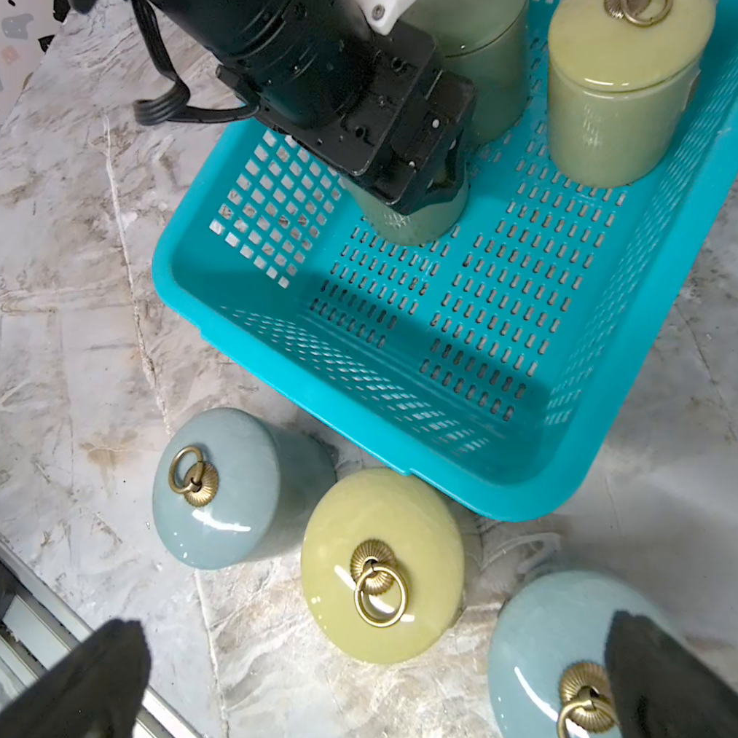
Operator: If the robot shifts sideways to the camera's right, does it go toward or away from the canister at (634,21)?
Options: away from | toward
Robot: toward
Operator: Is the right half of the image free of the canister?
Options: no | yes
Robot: no
